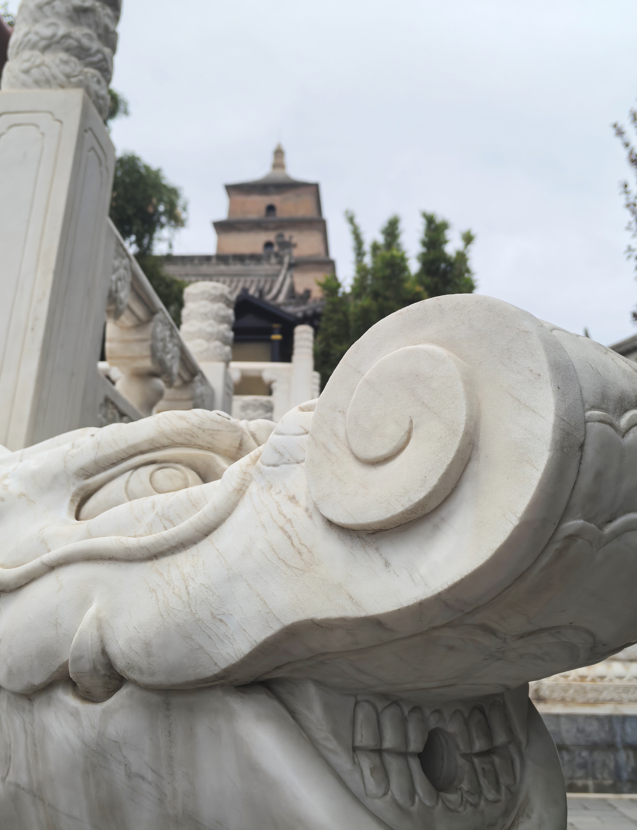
Tell me the distance from the camera to the point at x=222, y=442. In meters, please. Roughly is fine.
Answer: Looks like 2.5 metres.
Estimate depth: the stone balustrade railing in background at x=148, y=343. In meters, please. Roughly is fine.
Answer: Its depth is about 4.0 metres.
What distance separates the point at x=350, y=468 from the camera, in meters? Roughly is fine.
Answer: Around 2.2 metres.
